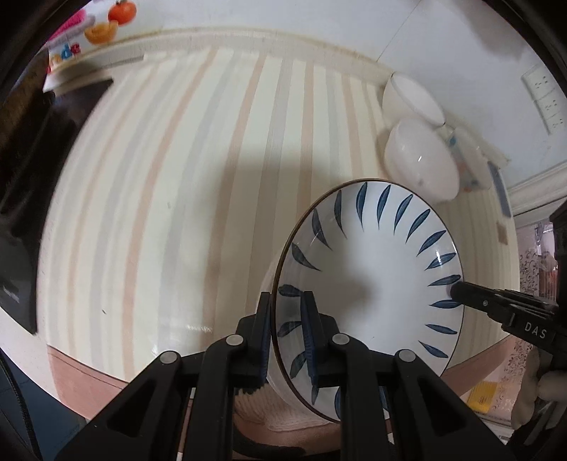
Find the depth of the spot at x=395, y=92. Use cm. 24.2 centimetres.
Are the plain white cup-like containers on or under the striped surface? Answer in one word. On
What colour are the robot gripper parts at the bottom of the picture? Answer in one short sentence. They are black.
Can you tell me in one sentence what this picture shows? Black robotic grippers are around a large white dish with blue leaf-shaped marks at the edge of a striped surface, with white containers near the wall behind it.
I'd like the distance from the camera to the striped counter @ x=177, y=177. Use cm. 21.0 centimetres.
